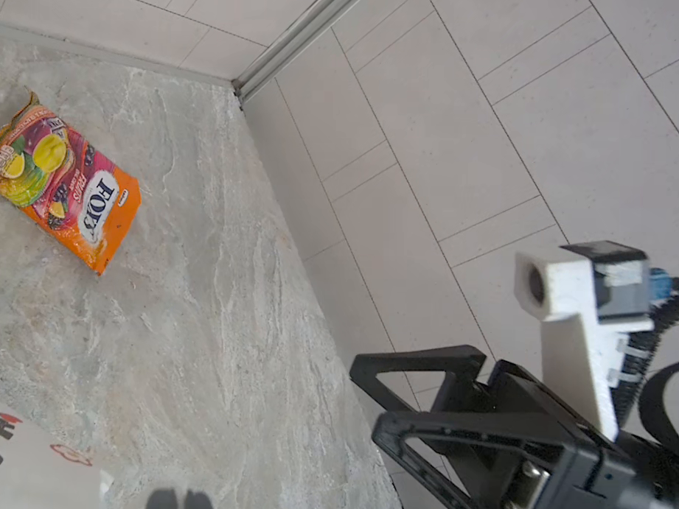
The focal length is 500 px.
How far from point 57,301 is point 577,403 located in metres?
0.392

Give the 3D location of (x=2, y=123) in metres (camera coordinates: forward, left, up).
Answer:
(0.430, 0.344, 0.128)

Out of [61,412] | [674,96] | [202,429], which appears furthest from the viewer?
[674,96]

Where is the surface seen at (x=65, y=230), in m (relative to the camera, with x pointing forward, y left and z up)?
(0.439, 0.270, 0.021)

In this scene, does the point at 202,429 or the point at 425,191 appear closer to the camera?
the point at 202,429

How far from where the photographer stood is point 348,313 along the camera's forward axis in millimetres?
883

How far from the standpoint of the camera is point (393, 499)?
2.455 ft

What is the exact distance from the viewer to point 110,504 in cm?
39.5

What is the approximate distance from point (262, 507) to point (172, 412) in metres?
0.144

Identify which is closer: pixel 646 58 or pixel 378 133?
pixel 646 58

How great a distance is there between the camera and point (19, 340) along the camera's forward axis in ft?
1.220

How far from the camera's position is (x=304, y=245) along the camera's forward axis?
911 mm

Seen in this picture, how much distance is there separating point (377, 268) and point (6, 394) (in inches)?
23.78

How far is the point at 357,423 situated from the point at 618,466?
0.490 meters

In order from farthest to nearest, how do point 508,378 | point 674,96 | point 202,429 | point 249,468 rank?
point 674,96
point 249,468
point 202,429
point 508,378

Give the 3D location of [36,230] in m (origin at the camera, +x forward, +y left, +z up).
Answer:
(0.422, 0.294, 0.020)

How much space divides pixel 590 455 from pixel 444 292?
0.534m

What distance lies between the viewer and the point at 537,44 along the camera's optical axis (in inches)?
29.08

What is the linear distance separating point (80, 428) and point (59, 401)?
0.099ft

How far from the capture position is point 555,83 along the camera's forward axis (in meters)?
0.735

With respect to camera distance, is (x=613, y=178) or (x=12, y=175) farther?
(x=613, y=178)

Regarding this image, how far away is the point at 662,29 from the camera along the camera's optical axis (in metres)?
0.689

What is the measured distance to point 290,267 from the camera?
0.762 meters
